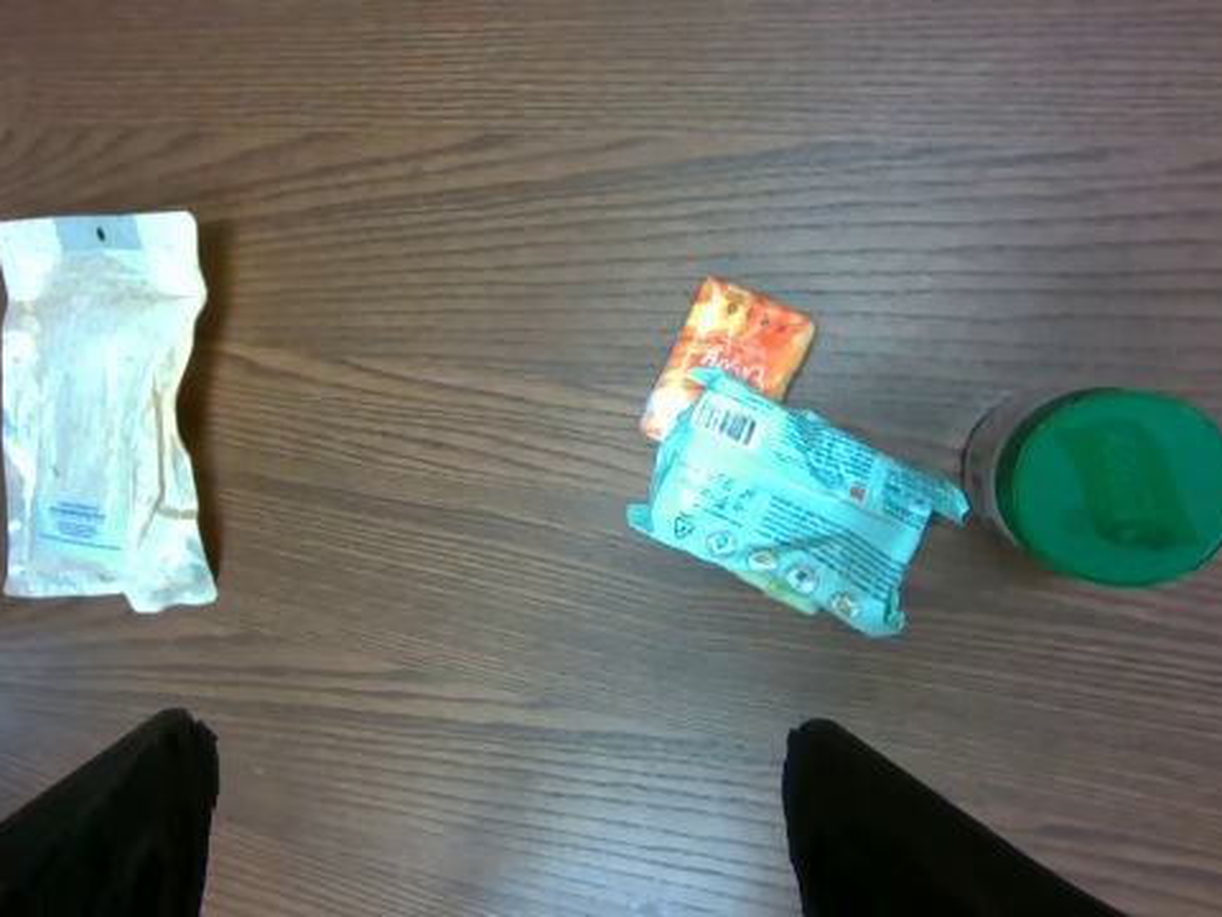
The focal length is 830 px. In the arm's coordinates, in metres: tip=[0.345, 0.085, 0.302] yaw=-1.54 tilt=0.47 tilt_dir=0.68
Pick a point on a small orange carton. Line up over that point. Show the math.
Small orange carton: pixel (747, 334)
Going straight down, the gripper lands at: (705, 502)
Error right in the picture ≈ 0.015 m
Error up in the picture ≈ 0.071 m
Picture right, in the arm's axes = (cos(yaw), sin(yaw)) = (cos(-1.54), sin(-1.54)) = (0.031, -1.000)
Picture up, in the arm's axes = (-sin(yaw), cos(yaw)) = (1.000, 0.031)
Move = error right × picture right + error up × picture up = 0.015 × (0.031, -1.000) + 0.071 × (1.000, 0.031) = (0.071, -0.013) m
Goal = tip + move = (0.345, 0.085) + (0.071, -0.013) = (0.416, 0.072) m
Length of the move = √(0.071² + (-0.013)²) = 0.072 m
Lined up to begin with (within 0.02 m)? 0.072 ≥ 0.02, so no
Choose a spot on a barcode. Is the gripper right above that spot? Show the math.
Barcode: pixel (719, 419)
Going straight down, the gripper lands at: (705, 502)
Error right in the picture ≈ 0.005 m
Error up in the picture ≈ 0.035 m
Picture right, in the arm's axes = (cos(yaw), sin(yaw)) = (cos(-1.54), sin(-1.54)) = (0.031, -1.000)
Picture up, in the arm's axes = (-sin(yaw), cos(yaw)) = (1.000, 0.031)
Move = error right × picture right + error up × picture up = 0.005 × (0.031, -1.000) + 0.035 × (1.000, 0.031) = (0.035, -0.004) m
Goal = tip + move = (0.345, 0.085) + (0.035, -0.004) = (0.380, 0.081) m
Length of the move = √(0.035² + (-0.004)²) = 0.035 m
Lined up (within 0.02 m)? 0.035 ≥ 0.02, so no
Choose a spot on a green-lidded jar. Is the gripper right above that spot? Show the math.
Green-lidded jar: pixel (1098, 469)
Going straight down, the gripper lands at: (705, 502)
Error right in the picture ≈ 0.131 m
Error up in the picture ≈ 0.019 m
Picture right, in the arm's axes = (cos(yaw), sin(yaw)) = (cos(-1.54), sin(-1.54)) = (0.031, -1.000)
Picture up, in the arm's axes = (-sin(yaw), cos(yaw)) = (1.000, 0.031)
Move = error right × picture right + error up × picture up = 0.131 × (0.031, -1.000) + 0.019 × (1.000, 0.031) = (0.023, -0.130) m
Goal = tip + move = (0.345, 0.085) + (0.023, -0.130) = (0.368, -0.045) m
Length of the move = √(0.023² + (-0.130)²) = 0.132 m
Lined up (within 0.02 m)? 0.132 ≥ 0.02, so no
